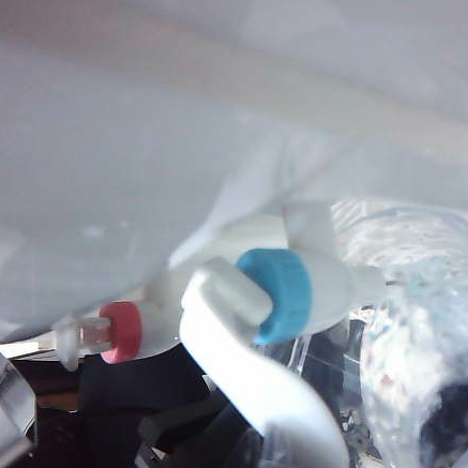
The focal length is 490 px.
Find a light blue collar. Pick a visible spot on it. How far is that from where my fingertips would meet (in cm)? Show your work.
Where the fingertips would meet: pixel (258, 434), depth: about 9.6 cm
Light blue collar: pixel (276, 293), depth: about 12.0 cm
Forward = object depth - fingertip depth = 12.0 - 9.6 = 2.4 cm
Right of the fingertips: about 0.2 cm
Down from the fingertips: about -2.5 cm
Distance = sqrt(forward^2 + right^2 + down^2) = sqrt(2.4^2 + 0.2^2 + (-2.5)^2) = 3.5 cm
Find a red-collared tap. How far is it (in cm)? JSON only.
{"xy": [119, 330], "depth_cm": 20.0}
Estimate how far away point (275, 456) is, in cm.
8.3
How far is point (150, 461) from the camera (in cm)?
17.3
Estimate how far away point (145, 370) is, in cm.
101.5
